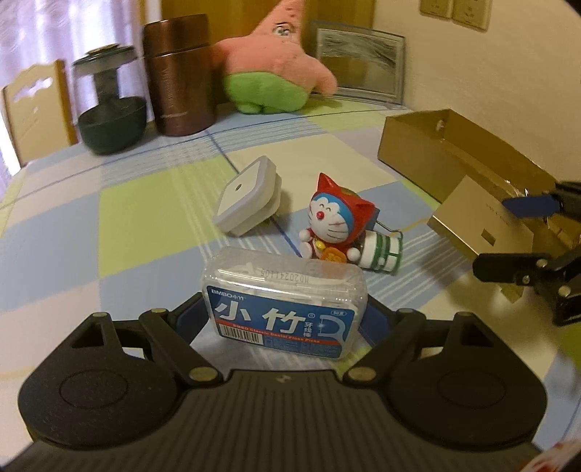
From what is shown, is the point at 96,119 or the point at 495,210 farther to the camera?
the point at 96,119

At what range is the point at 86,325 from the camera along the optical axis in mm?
71

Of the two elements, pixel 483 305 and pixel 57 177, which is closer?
pixel 483 305

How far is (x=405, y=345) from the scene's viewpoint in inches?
2.72

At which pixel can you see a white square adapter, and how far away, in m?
[247, 194], 0.214 m

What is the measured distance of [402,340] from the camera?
0.072 m

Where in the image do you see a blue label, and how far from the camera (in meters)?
(283, 305), 0.123 meters

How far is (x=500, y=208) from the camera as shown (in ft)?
0.568

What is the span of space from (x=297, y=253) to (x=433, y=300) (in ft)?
0.416

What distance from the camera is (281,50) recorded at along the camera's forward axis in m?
0.364

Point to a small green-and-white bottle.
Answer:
(381,250)

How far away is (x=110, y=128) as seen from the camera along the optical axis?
318mm

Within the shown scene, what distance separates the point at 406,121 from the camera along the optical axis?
0.333 metres

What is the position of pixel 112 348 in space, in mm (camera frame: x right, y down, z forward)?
(-49, 34, 62)

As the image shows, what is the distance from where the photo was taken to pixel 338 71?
0.501 meters

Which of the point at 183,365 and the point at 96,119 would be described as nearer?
the point at 183,365

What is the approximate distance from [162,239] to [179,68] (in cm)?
26.2

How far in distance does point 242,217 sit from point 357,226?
0.093 meters

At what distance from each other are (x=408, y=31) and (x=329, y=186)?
0.554m

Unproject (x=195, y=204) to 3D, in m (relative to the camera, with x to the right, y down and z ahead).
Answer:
(-0.091, -0.028, 0.274)
